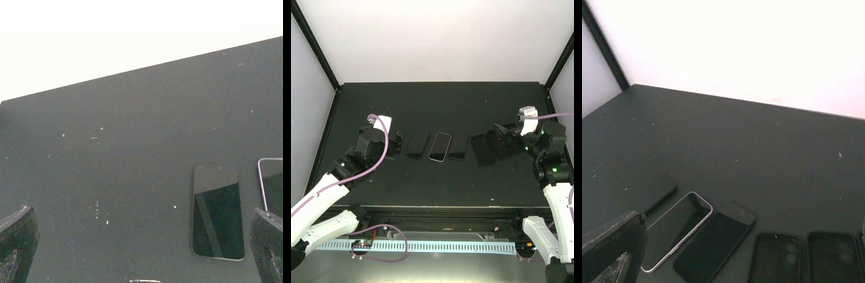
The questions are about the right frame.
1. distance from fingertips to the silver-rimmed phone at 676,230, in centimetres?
35.7cm
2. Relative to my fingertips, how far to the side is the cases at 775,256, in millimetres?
37mm right
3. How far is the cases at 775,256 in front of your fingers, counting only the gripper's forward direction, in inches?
6.9in
